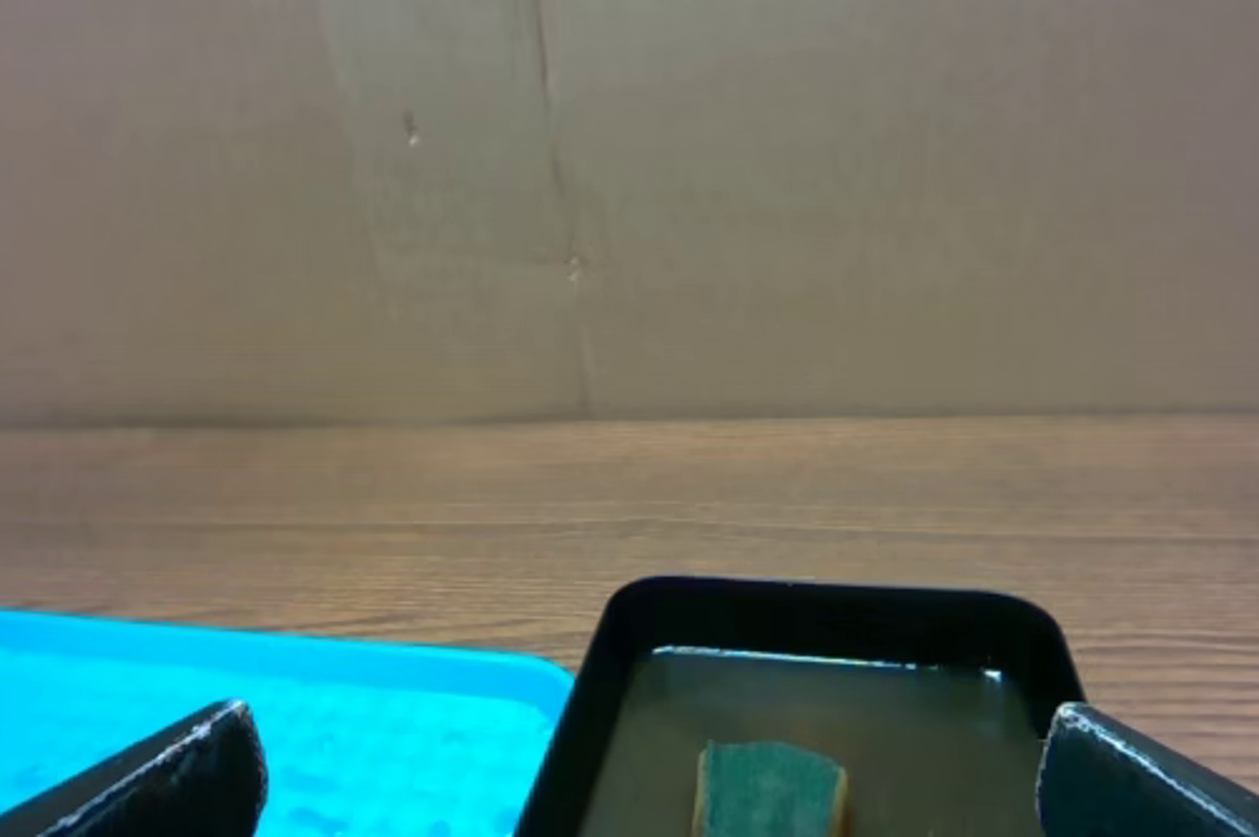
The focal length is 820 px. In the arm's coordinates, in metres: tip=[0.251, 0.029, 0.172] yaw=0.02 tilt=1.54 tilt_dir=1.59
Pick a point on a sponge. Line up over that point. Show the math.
Sponge: at (768, 810)
Going straight down, the gripper lands: below the image
Gap right in the image ≈ 0.027 m
Gap up in the image ≈ 0.116 m
Image right, in the arm's axes = (cos(yaw), sin(yaw)) = (cos(0.02), sin(0.02)) = (1.000, 0.020)
Image up, in the arm's axes = (-sin(yaw), cos(yaw)) = (-0.020, 1.000)
Move = gap right × image right + gap up × image up = 0.027 × (1.000, 0.020) + 0.116 × (-0.020, 1.000) = (0.025, 0.117) m
Target = tip + move = (0.251, 0.029) + (0.025, 0.117) = (0.276, 0.146) m
Length of the move = √(0.025² + 0.117²) = 0.120 m
Lined up to begin with (within 0.02 m)? 0.120 ≥ 0.02, so no
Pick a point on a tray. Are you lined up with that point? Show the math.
Tray: at (6, 697)
Going straight down, the gripper lands: below the image
Gap right in the image ≈ -0.331 m
Gap up in the image ≈ 0.230 m
Image right, in the arm's axes = (cos(yaw), sin(yaw)) = (cos(0.02), sin(0.02)) = (1.000, 0.020)
Image up, in the arm's axes = (-sin(yaw), cos(yaw)) = (-0.020, 1.000)
Move = gap right × image right + gap up × image up = -0.331 × (1.000, 0.020) + 0.230 × (-0.020, 1.000) = (-0.336, 0.223) m
Target = tip + move = (0.251, 0.029) + (-0.336, 0.223) = (-0.085, 0.252) m
Length of the move = √((-0.336)² + 0.223²) = 0.403 m
Lined up (within 0.02 m)? 0.403 ≥ 0.02, so no
